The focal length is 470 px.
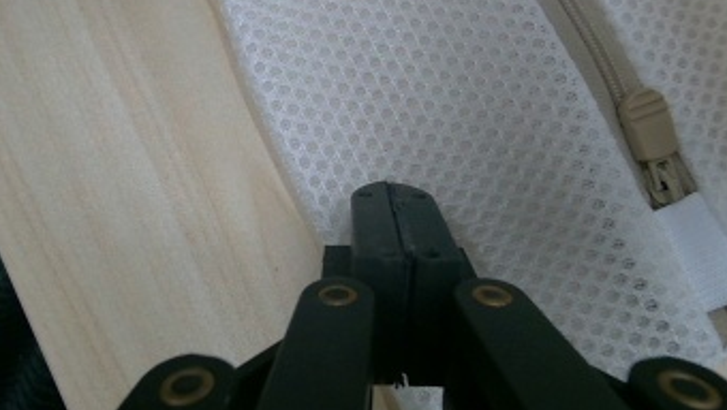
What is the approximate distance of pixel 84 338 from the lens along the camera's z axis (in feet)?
0.375

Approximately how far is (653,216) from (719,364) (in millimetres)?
38

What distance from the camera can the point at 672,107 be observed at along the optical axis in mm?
117

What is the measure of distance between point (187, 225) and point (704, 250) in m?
0.127

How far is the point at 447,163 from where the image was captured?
116mm

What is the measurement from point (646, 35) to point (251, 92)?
102mm

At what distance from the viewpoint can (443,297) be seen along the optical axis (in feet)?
0.233

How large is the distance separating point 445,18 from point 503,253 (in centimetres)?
6.1

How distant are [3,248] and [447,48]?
12.5 centimetres

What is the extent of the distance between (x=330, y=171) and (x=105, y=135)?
0.060m

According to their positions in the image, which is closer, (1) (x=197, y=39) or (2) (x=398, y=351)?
(2) (x=398, y=351)

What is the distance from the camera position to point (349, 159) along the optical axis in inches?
4.55

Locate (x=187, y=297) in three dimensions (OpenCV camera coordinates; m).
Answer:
(-0.044, 0.023, 0.115)

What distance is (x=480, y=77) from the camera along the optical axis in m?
0.117

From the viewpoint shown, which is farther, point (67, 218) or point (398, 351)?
point (67, 218)

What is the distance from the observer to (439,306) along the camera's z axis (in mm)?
71

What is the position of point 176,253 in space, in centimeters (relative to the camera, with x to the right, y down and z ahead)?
(-4.7, 1.2, 11.6)

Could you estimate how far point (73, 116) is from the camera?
11.9 cm

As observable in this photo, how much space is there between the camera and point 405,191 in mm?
95

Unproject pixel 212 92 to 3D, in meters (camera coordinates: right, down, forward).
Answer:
(-0.039, -0.029, 0.119)
